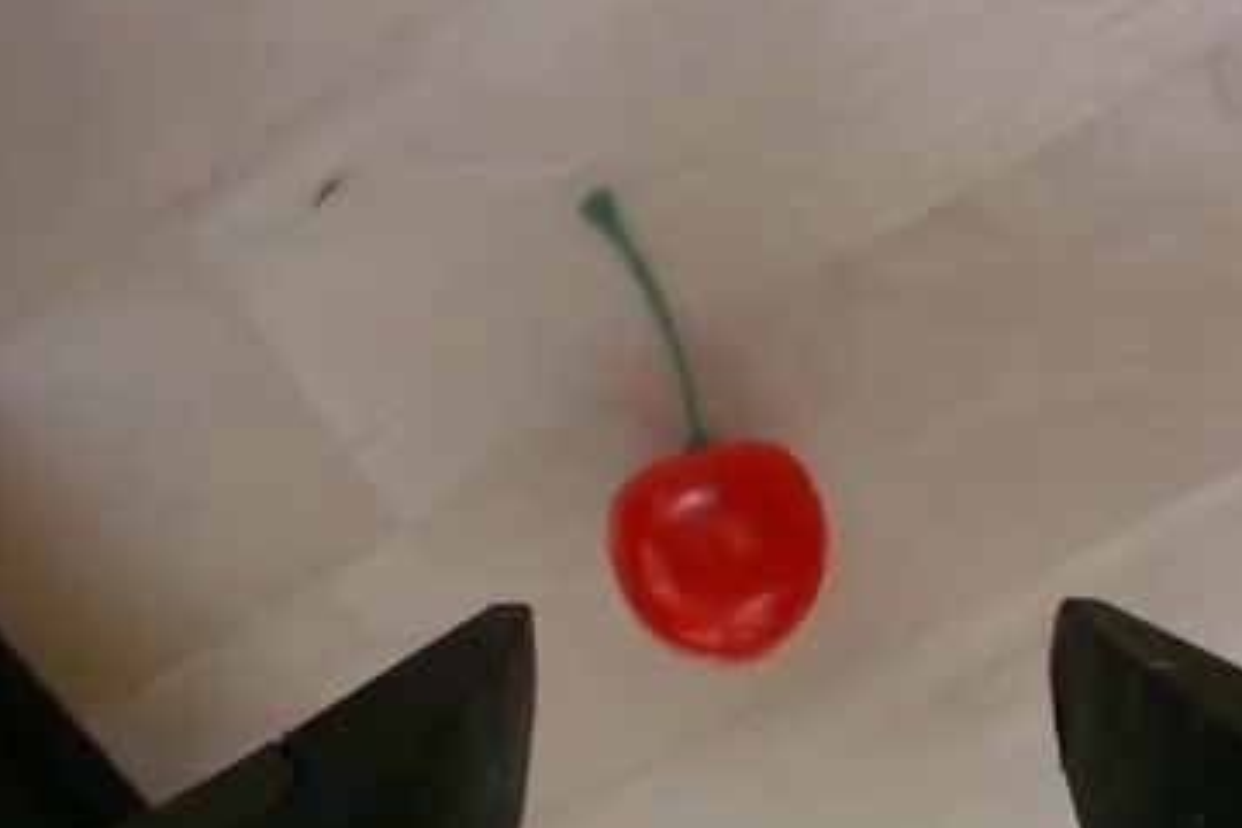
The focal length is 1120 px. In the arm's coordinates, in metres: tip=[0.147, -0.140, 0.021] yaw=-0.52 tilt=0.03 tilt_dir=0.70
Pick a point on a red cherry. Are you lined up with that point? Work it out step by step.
Red cherry: pixel (715, 526)
Spot straight below the gripper: (750, 569)
Error right in the picture ≈ -0.004 m
Error up in the picture ≈ 0.005 m
Picture right, in the arm's axes = (cos(yaw), sin(yaw)) = (cos(-0.52), sin(-0.52)) = (0.868, -0.497)
Picture up, in the arm's axes = (-sin(yaw), cos(yaw)) = (0.497, 0.868)
Move = error right · picture right + error up · picture up = -0.004 · (0.868, -0.497) + 0.005 · (0.497, 0.868) = (-0.001, 0.006) m
New position = tip + move = (0.147, -0.140) + (-0.001, 0.006) = (0.146, -0.134) m
Distance to move = √((-0.001)² + 0.006²) = 0.006 m
Lined up (within 0.02 m)? 0.006 < 0.02, so yes
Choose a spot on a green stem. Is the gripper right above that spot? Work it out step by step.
Green stem: pixel (602, 212)
Spot straight below the gripper: (750, 569)
Error right in the picture ≈ -0.017 m
Error up in the picture ≈ 0.038 m
Picture right, in the arm's axes = (cos(yaw), sin(yaw)) = (cos(-0.52), sin(-0.52)) = (0.868, -0.497)
Picture up, in the arm's axes = (-sin(yaw), cos(yaw)) = (0.497, 0.868)
Move = error right · picture right + error up · picture up = -0.017 · (0.868, -0.497) + 0.038 · (0.497, 0.868) = (0.004, 0.041) m
New position = tip + move = (0.147, -0.140) + (0.004, 0.041) = (0.151, -0.099) m
Distance to move = √(0.004² + 0.041²) = 0.041 m
Lined up (within 0.02 m)? 0.041 ≥ 0.02, so no
